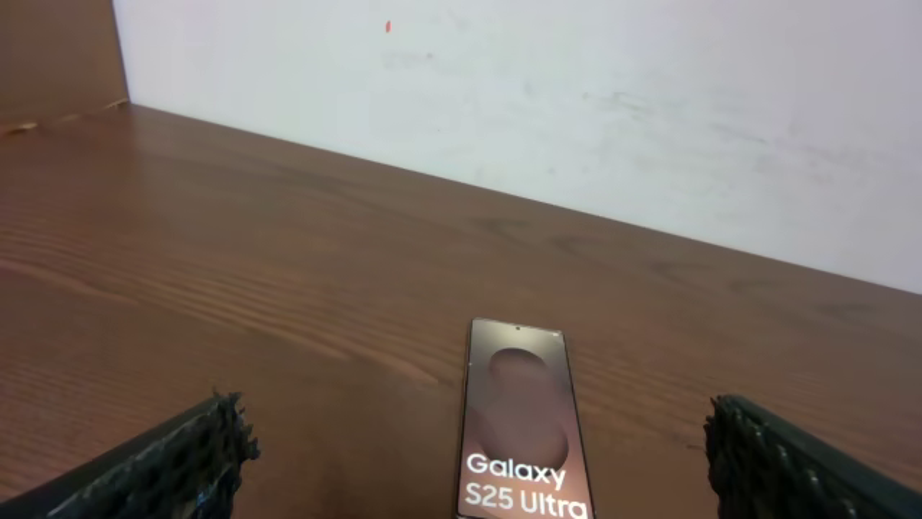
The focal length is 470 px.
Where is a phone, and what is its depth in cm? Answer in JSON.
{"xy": [523, 475], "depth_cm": 26.1}
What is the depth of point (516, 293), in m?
0.427
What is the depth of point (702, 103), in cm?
53.1
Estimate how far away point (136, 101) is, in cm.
63.0
